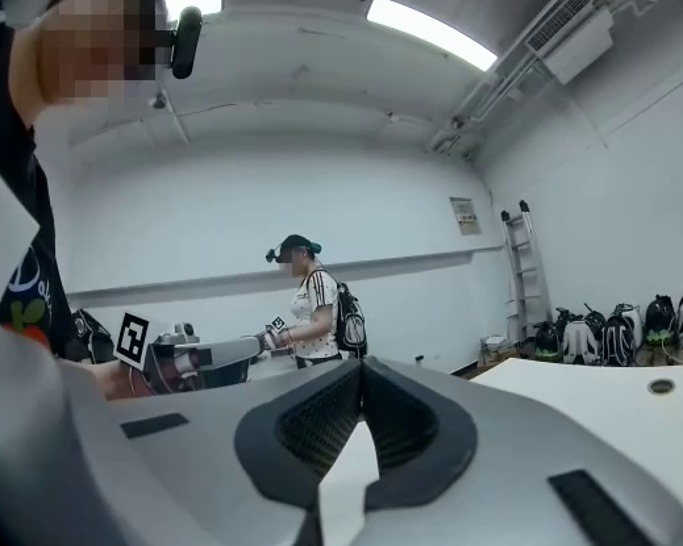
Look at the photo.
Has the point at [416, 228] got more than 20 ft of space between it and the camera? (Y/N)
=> N
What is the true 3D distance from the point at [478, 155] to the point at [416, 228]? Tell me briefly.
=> They're about 6.4 ft apart.
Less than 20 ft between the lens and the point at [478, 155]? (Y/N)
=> Y
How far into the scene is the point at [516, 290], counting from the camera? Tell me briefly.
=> Estimated at 7.0 ft.
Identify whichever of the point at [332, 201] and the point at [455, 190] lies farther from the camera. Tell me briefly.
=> The point at [455, 190] is more distant.
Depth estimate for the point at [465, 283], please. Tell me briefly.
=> Looks like 7.1 ft.
